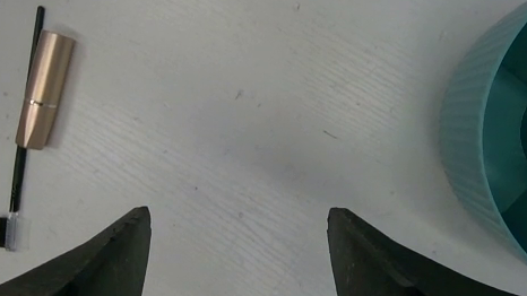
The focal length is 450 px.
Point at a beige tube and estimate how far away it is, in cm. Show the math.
Position in the image: (53, 52)
Edges: (28, 148), (58, 35)
Span in the image = √((58 - 28)² + (148 - 35)²) = 117 px
Actual span ≈ 7.8 cm
Distance = focal length · actual span / span in the image = 450 · 7.8 / 117 = 30.0 cm
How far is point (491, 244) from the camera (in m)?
0.262
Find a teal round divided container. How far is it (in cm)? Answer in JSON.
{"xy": [519, 118], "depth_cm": 23.2}
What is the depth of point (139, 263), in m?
0.136
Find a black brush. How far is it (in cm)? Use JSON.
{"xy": [6, 224], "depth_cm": 31.5}
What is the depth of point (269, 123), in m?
0.282
